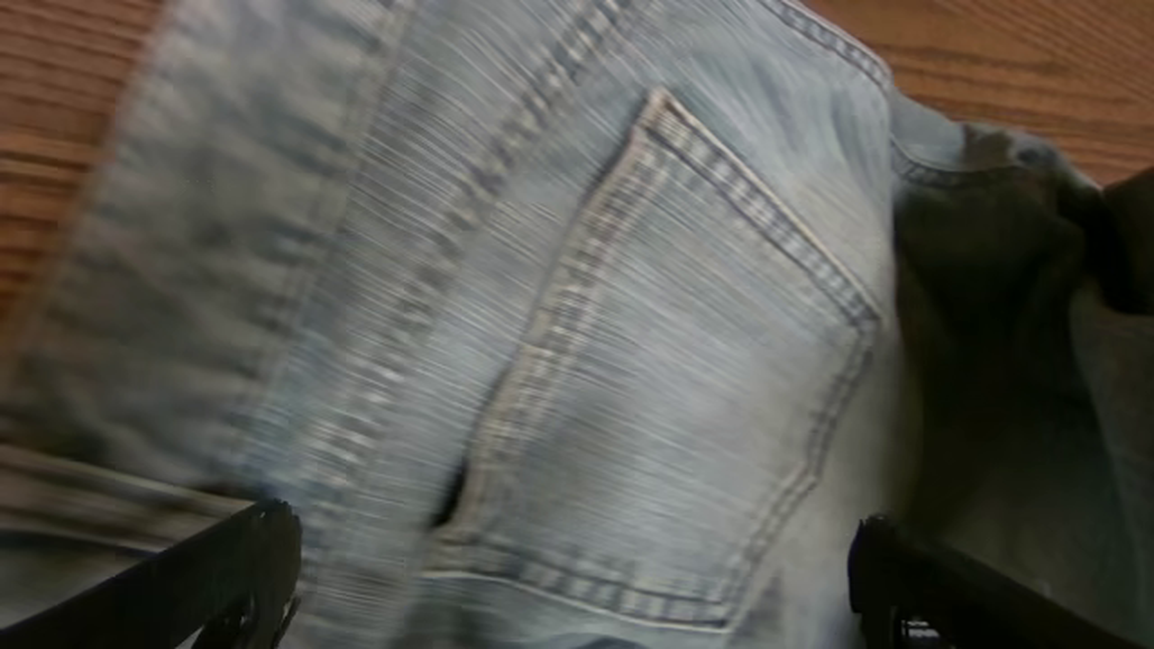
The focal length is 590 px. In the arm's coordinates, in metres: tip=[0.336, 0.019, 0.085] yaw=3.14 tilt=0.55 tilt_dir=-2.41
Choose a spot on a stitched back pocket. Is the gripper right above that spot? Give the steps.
Stitched back pocket: pixel (659, 420)
Going straight down, the gripper lands at: (459, 417)
Error right in the image ≈ 0.061 m
Error up in the image ≈ -0.005 m
Image right, in the arm's axes = (cos(yaw), sin(yaw)) = (cos(3.14), sin(3.14)) = (-1.000, 0.002)
Image up, in the arm's axes = (-sin(yaw), cos(yaw)) = (-0.002, -1.000)
Move = error right · image right + error up · image up = 0.061 · (-1.000, 0.002) + (-0.005) · (-0.002, -1.000) = (-0.061, 0.005) m
New position = tip + move = (0.336, 0.019) + (-0.061, 0.005) = (0.275, 0.024) m
Length of the move = √((-0.061)² + 0.005²) = 0.061 m
Lined up (within 0.02 m)? 0.061 ≥ 0.02, so no
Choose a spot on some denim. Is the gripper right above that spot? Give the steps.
Denim: pixel (547, 282)
Going straight down, the gripper lands at: (459, 417)
Error right in the image ≈ 0.026 m
Error up in the image ≈ 0.038 m
Image right, in the arm's axes = (cos(yaw), sin(yaw)) = (cos(3.14), sin(3.14)) = (-1.000, 0.002)
Image up, in the arm's axes = (-sin(yaw), cos(yaw)) = (-0.002, -1.000)
Move = error right · image right + error up · image up = 0.026 · (-1.000, 0.002) + 0.038 · (-0.002, -1.000) = (-0.026, -0.038) m
New position = tip + move = (0.336, 0.019) + (-0.026, -0.038) = (0.310, -0.019) m
Length of the move = √((-0.026)² + (-0.038)²) = 0.046 m
Lined up (within 0.02 m)? 0.046 ≥ 0.02, so no
